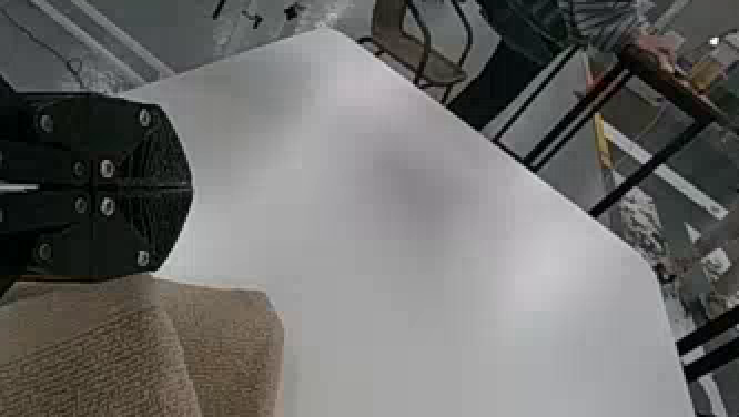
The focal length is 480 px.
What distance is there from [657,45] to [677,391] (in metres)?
1.519

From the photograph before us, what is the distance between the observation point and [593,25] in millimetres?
1539

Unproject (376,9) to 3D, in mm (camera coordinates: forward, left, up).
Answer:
(2062, -28, 869)

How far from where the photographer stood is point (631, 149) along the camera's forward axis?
187.40 inches

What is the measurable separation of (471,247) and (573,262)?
6.70 inches

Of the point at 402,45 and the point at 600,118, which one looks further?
the point at 600,118

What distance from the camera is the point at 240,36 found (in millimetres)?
1236

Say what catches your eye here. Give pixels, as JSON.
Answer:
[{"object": "folded-over towel", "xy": [98, 375]}, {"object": "chair", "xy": [413, 25]}]

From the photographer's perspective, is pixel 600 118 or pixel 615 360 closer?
pixel 615 360

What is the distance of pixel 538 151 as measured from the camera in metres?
1.832

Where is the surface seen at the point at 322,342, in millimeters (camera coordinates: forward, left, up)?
(318, 31, -87)

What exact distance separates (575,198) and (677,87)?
1.715 metres

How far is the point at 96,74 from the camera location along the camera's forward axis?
1.577m

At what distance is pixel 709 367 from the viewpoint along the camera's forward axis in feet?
6.742

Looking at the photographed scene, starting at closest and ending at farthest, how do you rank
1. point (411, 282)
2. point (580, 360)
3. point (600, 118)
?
point (411, 282), point (580, 360), point (600, 118)

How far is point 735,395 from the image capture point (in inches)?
94.58

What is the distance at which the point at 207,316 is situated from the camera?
0.844 feet

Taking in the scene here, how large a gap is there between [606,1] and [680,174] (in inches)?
182.67
